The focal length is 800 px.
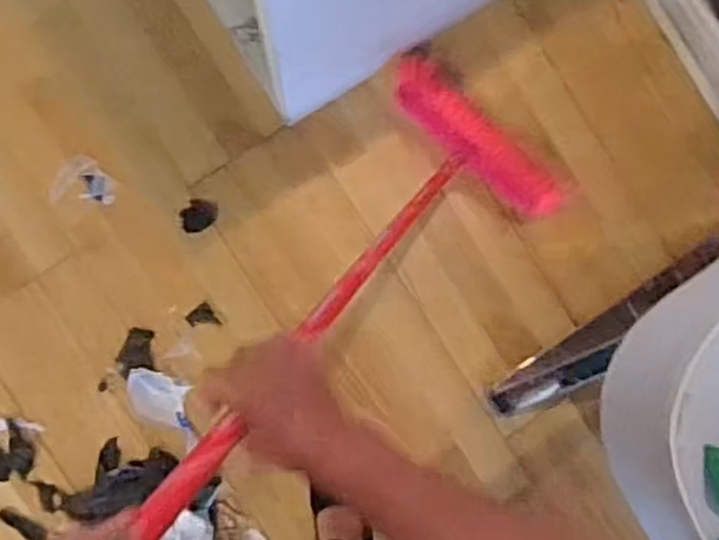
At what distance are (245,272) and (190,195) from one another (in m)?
0.147

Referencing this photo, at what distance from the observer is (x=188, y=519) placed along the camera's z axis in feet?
4.124

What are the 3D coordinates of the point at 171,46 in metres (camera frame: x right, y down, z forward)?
(-0.289, -0.344, 1.271)

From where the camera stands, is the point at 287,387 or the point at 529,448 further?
the point at 529,448

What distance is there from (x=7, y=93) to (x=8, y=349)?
1.299ft

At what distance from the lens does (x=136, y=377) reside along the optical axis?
1.259 m

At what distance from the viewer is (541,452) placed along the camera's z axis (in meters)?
1.287

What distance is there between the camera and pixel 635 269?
1.328 metres

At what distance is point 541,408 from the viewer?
1.301 m

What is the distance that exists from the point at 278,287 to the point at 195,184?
0.672ft

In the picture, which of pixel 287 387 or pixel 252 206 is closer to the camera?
pixel 287 387

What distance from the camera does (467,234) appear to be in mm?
1275

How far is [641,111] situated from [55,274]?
0.975 metres

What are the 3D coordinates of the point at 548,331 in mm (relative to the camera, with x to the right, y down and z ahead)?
(311, 103, 1295)

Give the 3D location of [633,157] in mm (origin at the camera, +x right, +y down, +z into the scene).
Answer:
(461, -187, 1333)

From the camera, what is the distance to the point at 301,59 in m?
1.207

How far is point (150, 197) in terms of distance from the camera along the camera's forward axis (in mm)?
1267

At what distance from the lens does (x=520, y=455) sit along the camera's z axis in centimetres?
128.5

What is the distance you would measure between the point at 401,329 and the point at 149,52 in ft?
1.942

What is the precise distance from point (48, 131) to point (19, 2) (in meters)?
0.206
